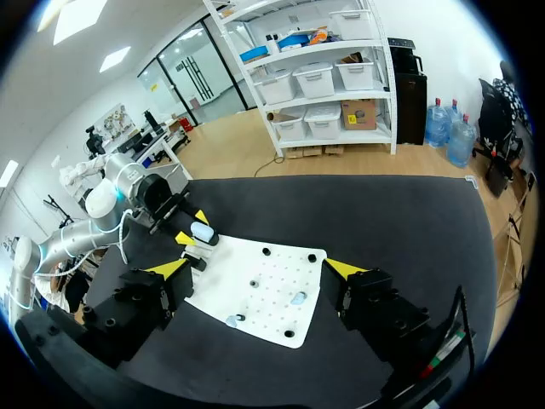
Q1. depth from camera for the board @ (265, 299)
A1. 24.5 cm

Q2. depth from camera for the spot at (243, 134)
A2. 263.4 cm

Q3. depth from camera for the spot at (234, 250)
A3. 33.1 cm

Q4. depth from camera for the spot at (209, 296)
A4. 27.7 cm

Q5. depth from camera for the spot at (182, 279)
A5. 8.7 cm

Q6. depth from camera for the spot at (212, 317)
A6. 25.2 cm

